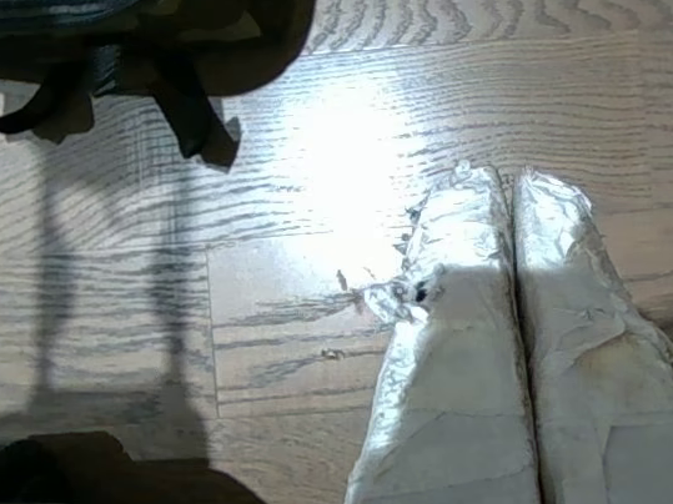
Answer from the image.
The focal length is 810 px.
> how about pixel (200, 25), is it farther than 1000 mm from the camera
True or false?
False
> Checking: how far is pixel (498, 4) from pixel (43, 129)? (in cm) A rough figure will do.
36 cm
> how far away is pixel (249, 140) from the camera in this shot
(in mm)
615 mm
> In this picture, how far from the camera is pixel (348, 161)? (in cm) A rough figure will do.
60 cm
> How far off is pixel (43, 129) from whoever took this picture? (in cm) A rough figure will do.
64 cm
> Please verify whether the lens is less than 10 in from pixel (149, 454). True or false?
False
